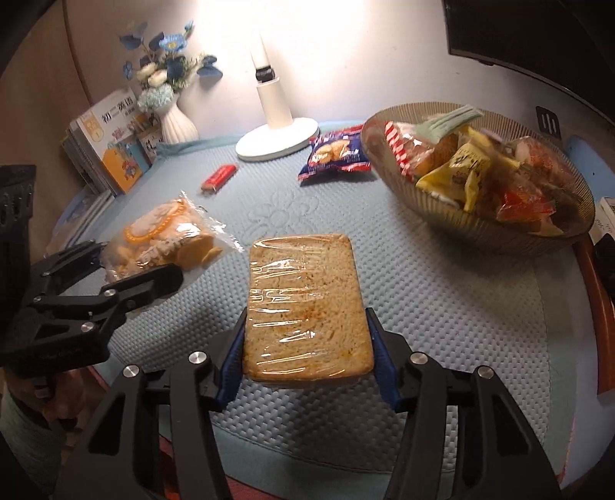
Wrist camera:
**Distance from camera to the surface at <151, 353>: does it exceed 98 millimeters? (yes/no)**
yes

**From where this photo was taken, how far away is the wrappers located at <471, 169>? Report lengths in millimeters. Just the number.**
129

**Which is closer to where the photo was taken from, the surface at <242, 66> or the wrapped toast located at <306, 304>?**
wrapped toast located at <306, 304>

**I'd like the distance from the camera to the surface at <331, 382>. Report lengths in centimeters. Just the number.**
8.8

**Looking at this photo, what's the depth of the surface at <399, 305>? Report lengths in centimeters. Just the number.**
16.1

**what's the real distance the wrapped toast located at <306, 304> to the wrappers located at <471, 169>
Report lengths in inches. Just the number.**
5.6

